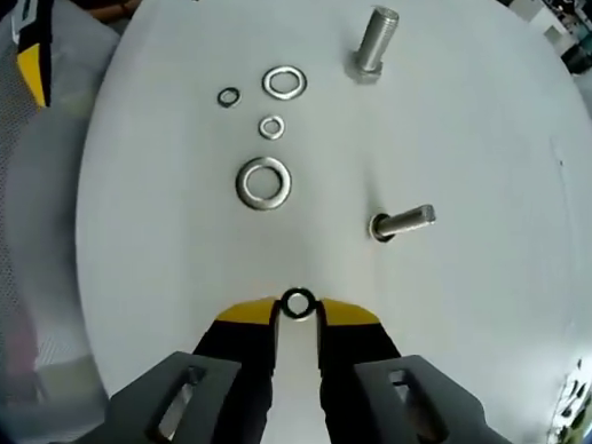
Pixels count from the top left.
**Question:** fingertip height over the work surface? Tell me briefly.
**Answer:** The tips are 1.5cm up.

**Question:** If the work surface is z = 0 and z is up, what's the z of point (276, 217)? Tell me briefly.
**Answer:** It's 0.0cm up.

